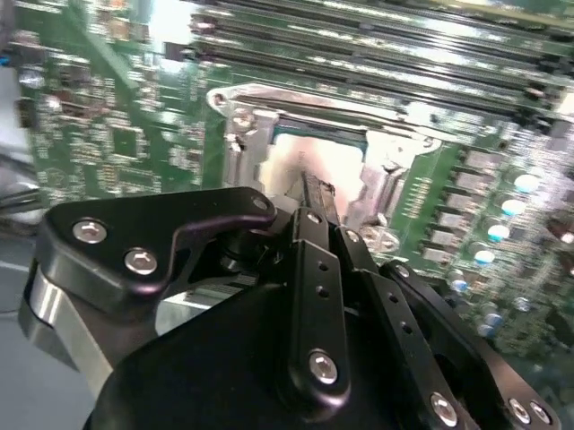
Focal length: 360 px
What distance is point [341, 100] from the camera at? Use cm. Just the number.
15.3
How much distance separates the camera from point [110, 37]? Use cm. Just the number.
15.2
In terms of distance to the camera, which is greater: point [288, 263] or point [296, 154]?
point [296, 154]
